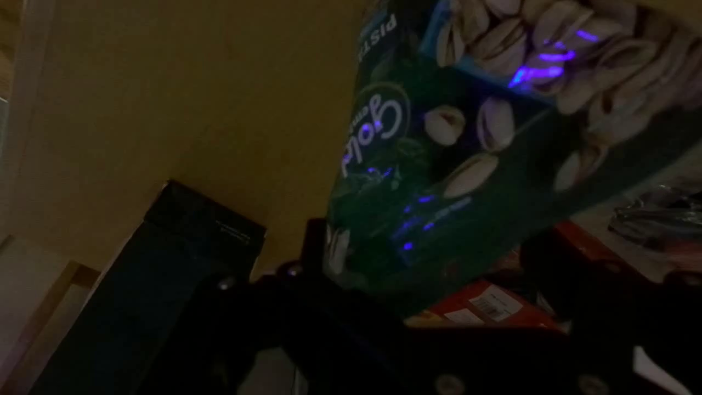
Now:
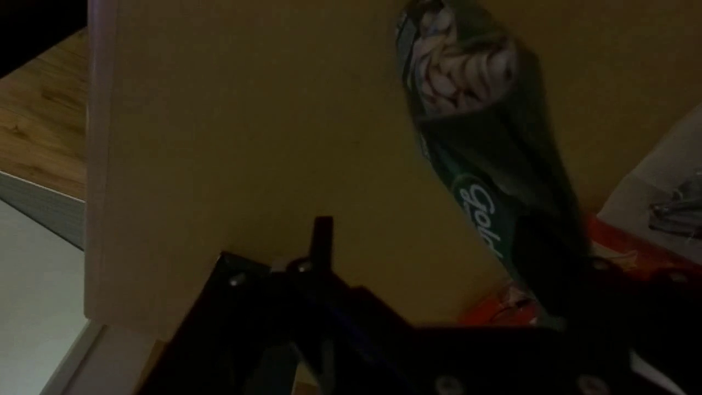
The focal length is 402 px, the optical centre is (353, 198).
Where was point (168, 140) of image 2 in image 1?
[126, 41]
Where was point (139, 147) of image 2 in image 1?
[87, 41]
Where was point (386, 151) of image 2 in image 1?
hidden
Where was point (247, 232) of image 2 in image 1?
[202, 165]
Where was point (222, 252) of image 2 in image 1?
[170, 180]
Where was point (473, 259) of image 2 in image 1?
hidden
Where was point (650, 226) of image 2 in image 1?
[609, 227]
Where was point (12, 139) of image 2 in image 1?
out of view
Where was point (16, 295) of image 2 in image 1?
out of view
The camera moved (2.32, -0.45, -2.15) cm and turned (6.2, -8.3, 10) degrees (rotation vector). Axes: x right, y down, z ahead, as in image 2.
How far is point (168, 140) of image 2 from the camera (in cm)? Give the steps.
Same point in image 1: (126, 41)
Lens distortion: small
With the camera's turn undone = (126, 41) rotated by (-6.2, 8.3, -10) degrees = (185, 130)
Parallax in x = 185 - 168 = 17 px
Pixels from centre = 185 - 353 = -168 px
Depth = (focal length × move right - pixels from centre × move ahead) / parallax = (402 × 2.32 - (-168) × (-2.15)) / 17 = (932.64 - 361.2) / 17 = 571.44 / 17 = 33.6 cm
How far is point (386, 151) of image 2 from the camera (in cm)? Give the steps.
Same point in image 1: hidden, so can't triangulate
Depth ≈ 31.7 cm
